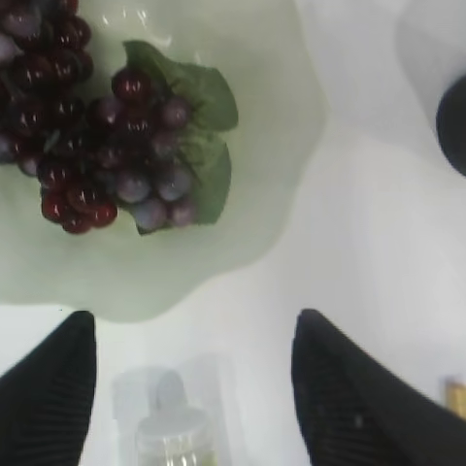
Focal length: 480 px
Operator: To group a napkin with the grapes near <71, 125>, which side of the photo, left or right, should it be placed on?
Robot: Left
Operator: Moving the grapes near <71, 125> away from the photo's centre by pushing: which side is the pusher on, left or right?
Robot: Right
